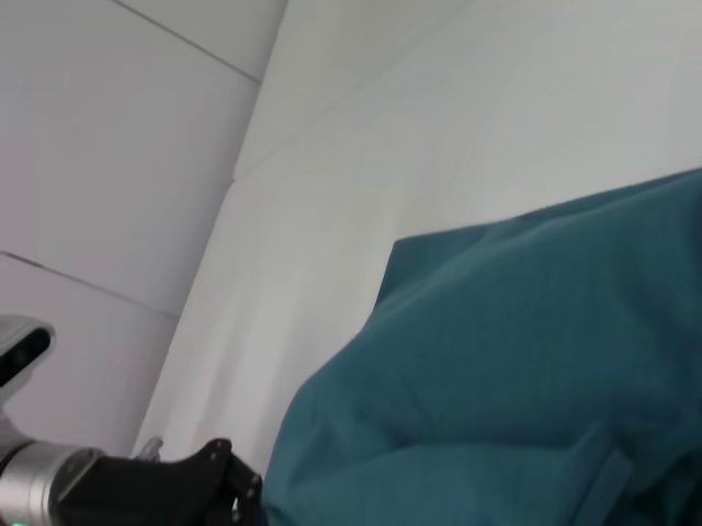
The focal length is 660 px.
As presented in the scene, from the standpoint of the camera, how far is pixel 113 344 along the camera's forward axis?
3.026 feet

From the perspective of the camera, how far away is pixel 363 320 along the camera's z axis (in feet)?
1.51

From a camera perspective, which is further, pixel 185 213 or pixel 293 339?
pixel 185 213

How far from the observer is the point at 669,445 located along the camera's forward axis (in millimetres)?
231

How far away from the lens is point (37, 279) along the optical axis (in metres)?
0.88

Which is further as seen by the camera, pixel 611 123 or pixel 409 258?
pixel 409 258

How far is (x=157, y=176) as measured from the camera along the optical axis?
38.12 inches

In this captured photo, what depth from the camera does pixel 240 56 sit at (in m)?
1.05

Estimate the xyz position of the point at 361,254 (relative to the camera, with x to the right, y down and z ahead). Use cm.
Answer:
(0.3, -0.9, 50.7)

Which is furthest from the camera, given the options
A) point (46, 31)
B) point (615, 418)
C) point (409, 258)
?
point (46, 31)

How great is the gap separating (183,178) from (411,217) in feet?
2.01

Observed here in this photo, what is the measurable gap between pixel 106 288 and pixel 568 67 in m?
0.73

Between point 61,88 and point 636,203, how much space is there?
33.36 inches

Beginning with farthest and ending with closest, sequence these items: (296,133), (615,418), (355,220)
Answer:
(296,133), (355,220), (615,418)

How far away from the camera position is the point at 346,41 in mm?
748

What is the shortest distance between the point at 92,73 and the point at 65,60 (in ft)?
0.12

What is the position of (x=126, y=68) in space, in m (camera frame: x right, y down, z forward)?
(-0.328, -0.283, 0.956)

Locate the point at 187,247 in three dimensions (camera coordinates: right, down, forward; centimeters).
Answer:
(-25.1, -2.9, 98.3)

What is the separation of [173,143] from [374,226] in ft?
1.89

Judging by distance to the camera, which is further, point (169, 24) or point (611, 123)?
point (169, 24)

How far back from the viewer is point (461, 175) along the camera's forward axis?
1.399ft

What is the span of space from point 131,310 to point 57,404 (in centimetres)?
15.3

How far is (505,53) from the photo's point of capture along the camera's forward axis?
44.1 cm
